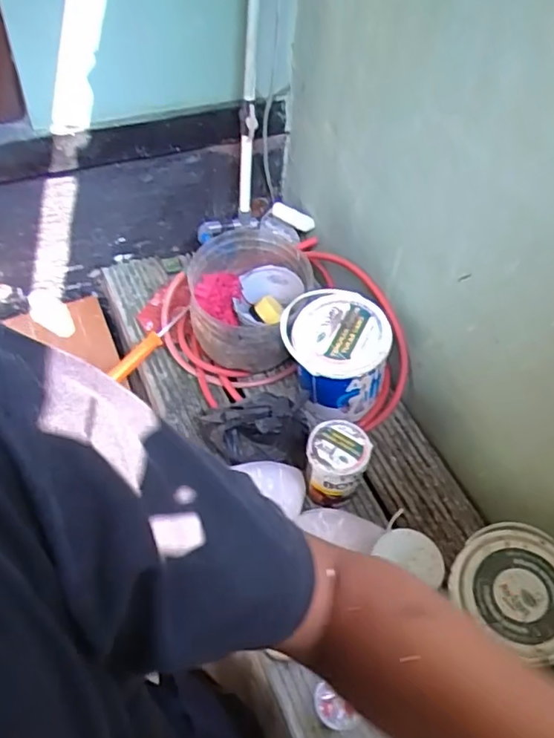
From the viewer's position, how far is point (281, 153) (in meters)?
1.47

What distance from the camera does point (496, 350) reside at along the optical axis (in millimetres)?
956

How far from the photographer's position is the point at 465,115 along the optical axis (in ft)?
3.37

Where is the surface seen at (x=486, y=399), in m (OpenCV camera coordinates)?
(0.366, 0.054, 1.033)

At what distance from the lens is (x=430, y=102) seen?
105.0cm

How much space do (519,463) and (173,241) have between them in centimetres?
96.9

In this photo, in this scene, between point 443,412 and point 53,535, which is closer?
point 53,535

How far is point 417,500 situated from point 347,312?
1.296ft

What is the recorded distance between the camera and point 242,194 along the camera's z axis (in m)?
1.45

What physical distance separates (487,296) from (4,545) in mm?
865

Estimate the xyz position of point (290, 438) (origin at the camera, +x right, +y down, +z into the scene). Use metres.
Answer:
(0.027, 0.135, 1.150)

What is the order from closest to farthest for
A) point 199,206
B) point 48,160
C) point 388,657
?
1. point 388,657
2. point 48,160
3. point 199,206

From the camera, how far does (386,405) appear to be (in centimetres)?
125.7

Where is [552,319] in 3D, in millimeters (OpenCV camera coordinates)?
(366, -66, 790)

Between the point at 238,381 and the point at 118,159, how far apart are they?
53.3 centimetres

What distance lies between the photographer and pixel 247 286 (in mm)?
1307

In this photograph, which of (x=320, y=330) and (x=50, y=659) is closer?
(x=50, y=659)

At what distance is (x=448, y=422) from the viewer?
3.831 ft

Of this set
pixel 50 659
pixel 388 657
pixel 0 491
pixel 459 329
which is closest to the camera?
pixel 0 491

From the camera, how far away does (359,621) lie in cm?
30.4

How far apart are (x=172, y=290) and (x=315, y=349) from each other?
400 mm

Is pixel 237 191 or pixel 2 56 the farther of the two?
pixel 237 191

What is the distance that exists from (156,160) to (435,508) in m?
0.94
